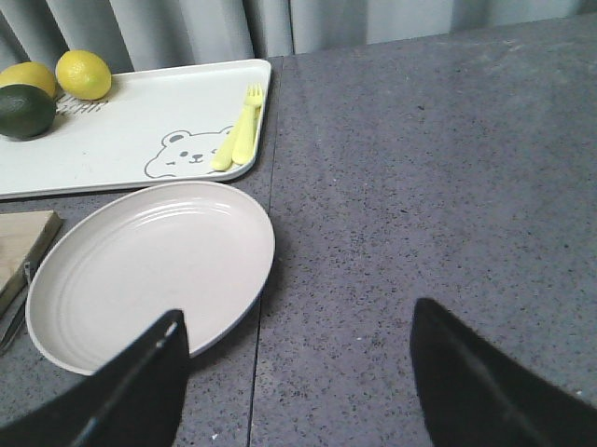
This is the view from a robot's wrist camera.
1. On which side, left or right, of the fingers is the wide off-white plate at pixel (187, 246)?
Left
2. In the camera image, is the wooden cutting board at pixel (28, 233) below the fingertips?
No
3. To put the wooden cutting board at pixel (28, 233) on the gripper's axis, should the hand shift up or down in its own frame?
Down
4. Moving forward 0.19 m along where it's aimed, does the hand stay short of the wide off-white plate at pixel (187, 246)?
Yes
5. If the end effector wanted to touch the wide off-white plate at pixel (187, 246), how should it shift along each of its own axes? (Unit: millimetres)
Left 102 mm, down 102 mm, forward 276 mm
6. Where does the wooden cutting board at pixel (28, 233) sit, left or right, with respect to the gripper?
Left
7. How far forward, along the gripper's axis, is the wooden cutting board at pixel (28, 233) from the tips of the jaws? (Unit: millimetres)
304 mm
